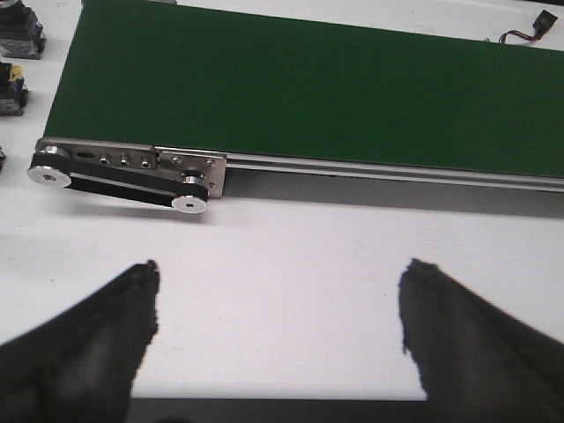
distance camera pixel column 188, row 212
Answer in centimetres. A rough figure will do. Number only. 35
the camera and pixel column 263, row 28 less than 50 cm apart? yep
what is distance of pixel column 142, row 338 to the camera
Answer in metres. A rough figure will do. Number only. 0.10
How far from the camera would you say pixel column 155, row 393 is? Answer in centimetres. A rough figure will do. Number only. 30
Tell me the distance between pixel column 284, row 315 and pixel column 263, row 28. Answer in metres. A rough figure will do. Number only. 0.25
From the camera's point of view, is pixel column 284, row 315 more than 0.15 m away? yep
